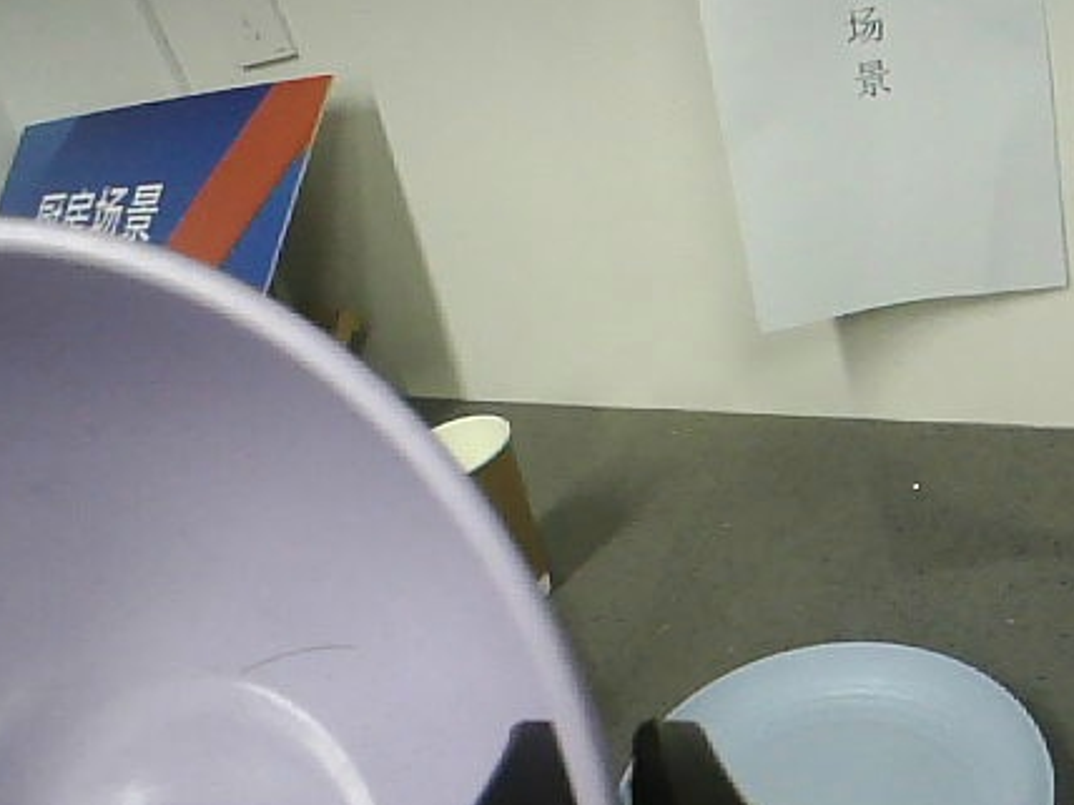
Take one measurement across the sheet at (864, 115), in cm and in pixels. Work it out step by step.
Physical size ≈ 20.2 cm
Opposite edges: (725, 137), (1052, 87)
Size in pixels = √((1052 - 725)² + (137 - 87)²) = 331 px
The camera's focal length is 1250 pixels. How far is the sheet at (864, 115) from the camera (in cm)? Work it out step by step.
Distance from the camera = focal length · physical size / size in pixels = 1250 · 20.2 / 331 = 76.3 cm
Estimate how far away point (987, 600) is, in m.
0.756
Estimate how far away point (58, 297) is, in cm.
13.3
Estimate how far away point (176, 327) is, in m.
0.135
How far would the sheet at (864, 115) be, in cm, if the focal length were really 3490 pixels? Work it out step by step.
Distance from the camera = focal length · physical size / size in pixels = 3490 · 20.2 / 331 = 213.0 cm
